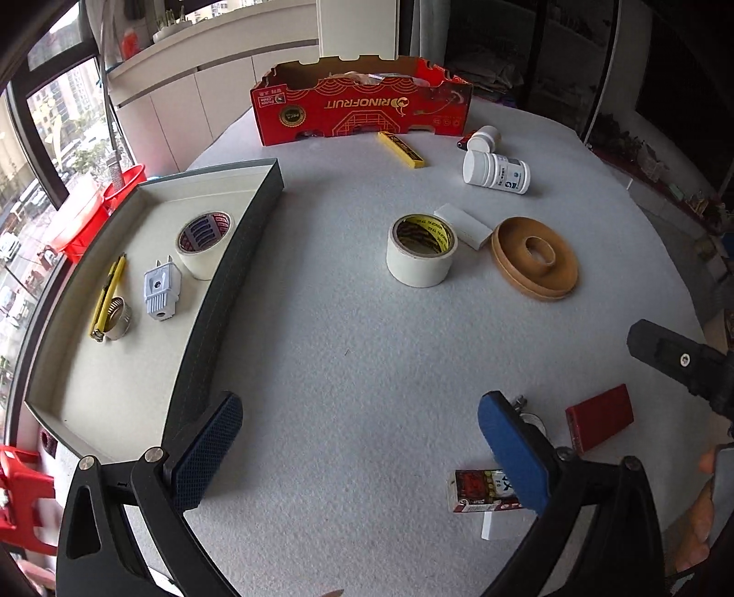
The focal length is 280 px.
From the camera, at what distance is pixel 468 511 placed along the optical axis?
0.355 ft

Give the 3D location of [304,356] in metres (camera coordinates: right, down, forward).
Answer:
(-0.034, 0.026, 0.169)

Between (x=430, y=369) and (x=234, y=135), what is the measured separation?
44.4 centimetres

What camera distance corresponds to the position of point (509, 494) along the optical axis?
4.22 inches

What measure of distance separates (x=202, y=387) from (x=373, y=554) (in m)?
0.137

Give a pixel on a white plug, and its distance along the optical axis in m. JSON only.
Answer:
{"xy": [160, 291], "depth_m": 0.170}

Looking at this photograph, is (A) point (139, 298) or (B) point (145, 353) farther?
(A) point (139, 298)

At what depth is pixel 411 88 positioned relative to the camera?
0.873 feet

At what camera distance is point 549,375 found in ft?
0.515

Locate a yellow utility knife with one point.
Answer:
(107, 289)

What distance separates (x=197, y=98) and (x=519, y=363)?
4.725 feet

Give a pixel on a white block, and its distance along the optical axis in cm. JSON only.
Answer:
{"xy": [461, 225], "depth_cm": 21.2}

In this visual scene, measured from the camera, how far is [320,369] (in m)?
0.164

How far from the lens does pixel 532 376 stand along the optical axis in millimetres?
158

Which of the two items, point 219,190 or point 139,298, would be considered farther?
point 219,190

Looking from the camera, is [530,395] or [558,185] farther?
[558,185]

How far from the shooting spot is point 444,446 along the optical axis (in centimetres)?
13.9

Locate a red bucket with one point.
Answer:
(82, 220)

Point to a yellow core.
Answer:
(421, 250)

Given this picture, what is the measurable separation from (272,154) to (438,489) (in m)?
0.380

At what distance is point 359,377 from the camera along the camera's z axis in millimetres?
162

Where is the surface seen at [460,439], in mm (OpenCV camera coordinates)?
(57, 71, 141)

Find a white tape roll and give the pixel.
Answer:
[204, 243]
